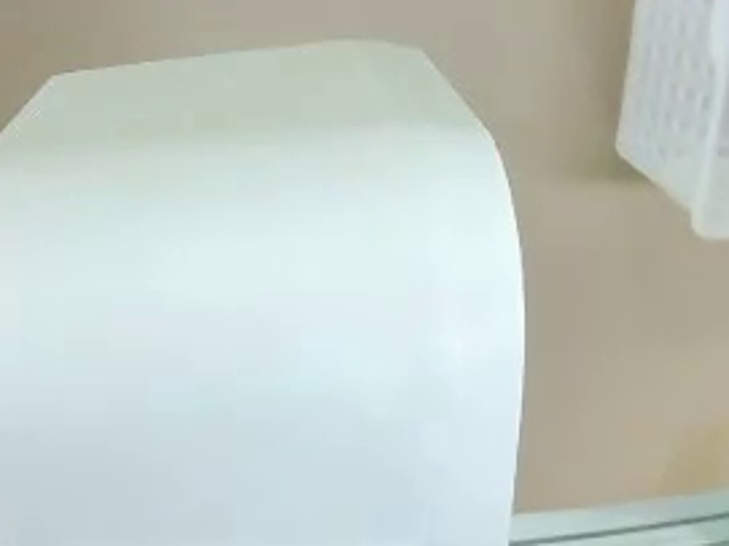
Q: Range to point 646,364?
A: Approximately 46.5 cm.
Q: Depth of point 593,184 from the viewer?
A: I'd estimate 41.5 cm.
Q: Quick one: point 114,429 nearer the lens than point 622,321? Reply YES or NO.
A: YES.
